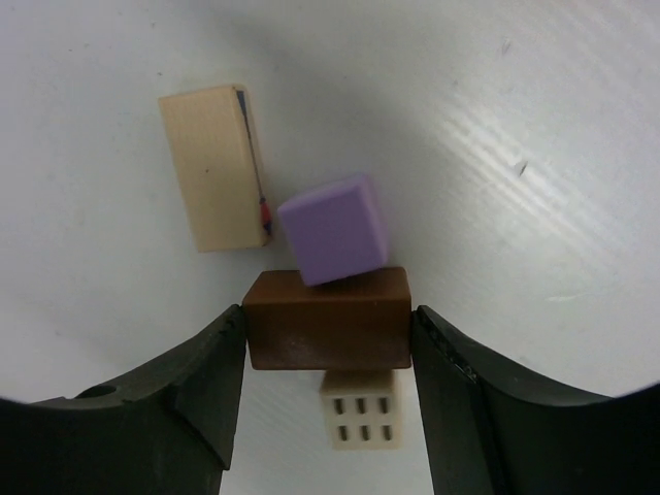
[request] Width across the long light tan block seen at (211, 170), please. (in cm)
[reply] Looks like 3.0 cm.
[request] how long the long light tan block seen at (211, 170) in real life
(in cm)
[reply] About 5.9 cm, I think.
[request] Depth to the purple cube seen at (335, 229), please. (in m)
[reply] The depth is 0.133 m.
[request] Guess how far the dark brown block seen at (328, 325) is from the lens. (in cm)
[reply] Looks like 14.0 cm.
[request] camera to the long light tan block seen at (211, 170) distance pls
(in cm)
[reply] It's 14.9 cm away.
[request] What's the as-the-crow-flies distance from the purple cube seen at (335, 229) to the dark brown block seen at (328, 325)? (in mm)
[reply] My estimate is 33 mm.
